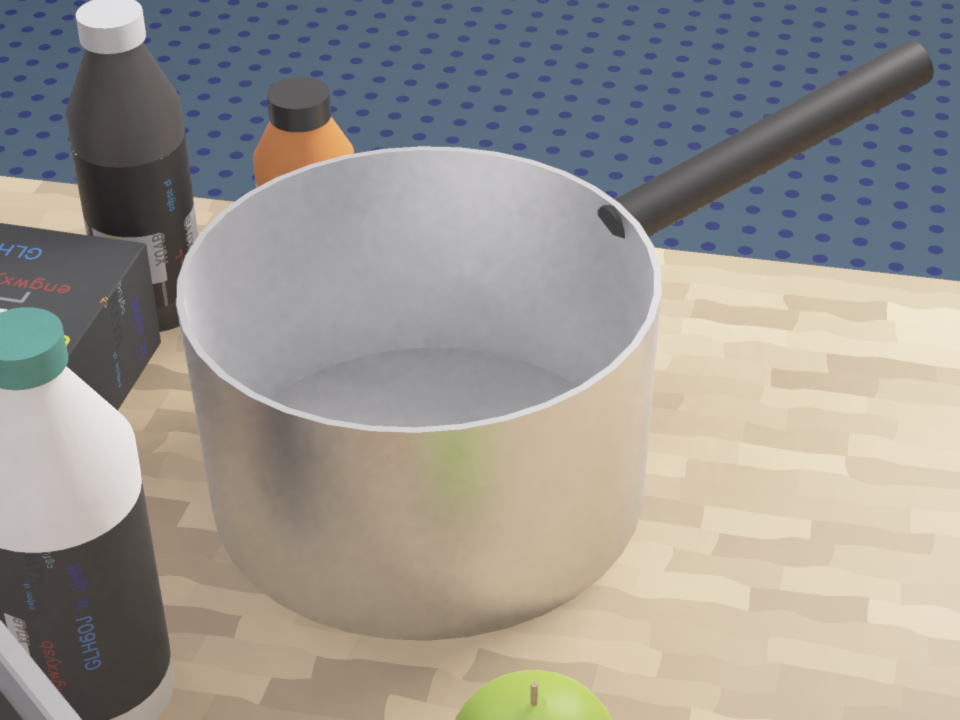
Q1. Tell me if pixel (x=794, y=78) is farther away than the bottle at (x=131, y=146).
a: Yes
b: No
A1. a: Yes

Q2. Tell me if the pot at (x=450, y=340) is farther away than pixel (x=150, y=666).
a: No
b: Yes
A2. b: Yes

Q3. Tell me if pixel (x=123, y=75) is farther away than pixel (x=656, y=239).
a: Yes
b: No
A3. b: No

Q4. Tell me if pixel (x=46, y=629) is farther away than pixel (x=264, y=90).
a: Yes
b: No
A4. b: No

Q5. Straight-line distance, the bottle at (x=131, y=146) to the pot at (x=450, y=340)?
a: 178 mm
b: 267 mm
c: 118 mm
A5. a: 178 mm

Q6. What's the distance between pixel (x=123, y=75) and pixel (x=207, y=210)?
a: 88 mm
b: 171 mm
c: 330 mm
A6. b: 171 mm

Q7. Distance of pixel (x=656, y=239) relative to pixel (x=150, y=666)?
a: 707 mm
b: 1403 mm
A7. b: 1403 mm

